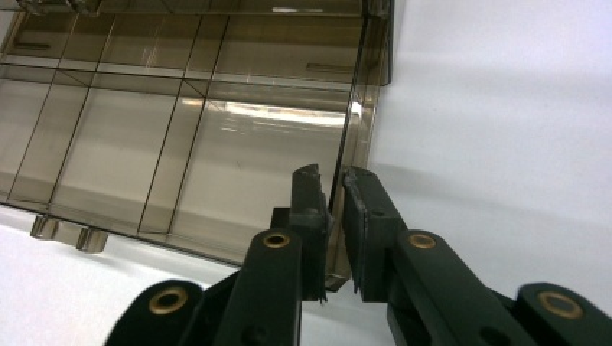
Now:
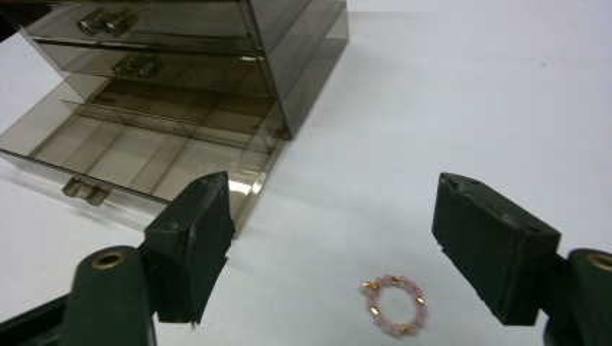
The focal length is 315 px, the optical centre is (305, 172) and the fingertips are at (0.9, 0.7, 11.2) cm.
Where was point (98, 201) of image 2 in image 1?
[98, 246]
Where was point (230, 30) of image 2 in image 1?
out of view
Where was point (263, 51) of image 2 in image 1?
out of view
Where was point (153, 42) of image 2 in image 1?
out of view
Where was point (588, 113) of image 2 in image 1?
out of view
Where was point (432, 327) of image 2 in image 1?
out of view
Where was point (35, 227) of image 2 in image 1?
[16, 283]
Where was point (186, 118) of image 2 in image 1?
[190, 65]
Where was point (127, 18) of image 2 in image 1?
out of view
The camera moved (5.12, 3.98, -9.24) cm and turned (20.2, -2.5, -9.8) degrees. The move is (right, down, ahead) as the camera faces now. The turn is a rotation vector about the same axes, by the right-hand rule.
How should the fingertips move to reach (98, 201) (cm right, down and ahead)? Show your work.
Same point in image 1: (98, 246)
Lens distortion: small
With the camera's turn undone = (98, 246) rotated by (-20.2, 2.5, 9.8) degrees = (70, 332)
Parallax in y = 332 - 201 = 131 px
Pixels from centre = 332 - 172 = 160 px
Depth = (focal length * move down - pixels from centre * move ahead) / parallax = (315 * 3.98 - 160 * (-9.24)) / 131 = (1253.7 - (-1478.4)) / 131 = 2732.1 / 131 = 20.9 cm
Right of the camera = (x - centre x) * depth / focal length = (98 - 305) * 20.9 / 315 = -13.7 cm
Down from the camera = (y - centre y) * depth / focal length = (201 - 172) * 20.9 / 315 = 1.9 cm
From the fingertips = (right, down, depth) - fingertips = (-13.7, 1.9, 20.9) - (0.9, 0.7, 11.2) = (-14.6, 1.2, 9.7) cm
If I closed now, would that point be between the fingertips? no
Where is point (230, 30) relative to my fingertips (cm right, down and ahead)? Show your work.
Same point in image 1: out of view, so can't triangulate
Depth ~ 16.9 cm
Right of the camera = (x - centre x) * depth / focal length = (230 - 305) * 16.9 / 315 = -4.0 cm
Down from the camera = (y - centre y) * depth / focal length = (30 - 172) * 16.9 / 315 = -7.6 cm
From the fingertips = (right, down, depth) - fingertips = (-4.0, -7.6, 16.9) - (0.9, 0.7, 11.2) = (-4.9, -8.3, 5.7) cm
If I closed now, would that point be between the fingertips? no
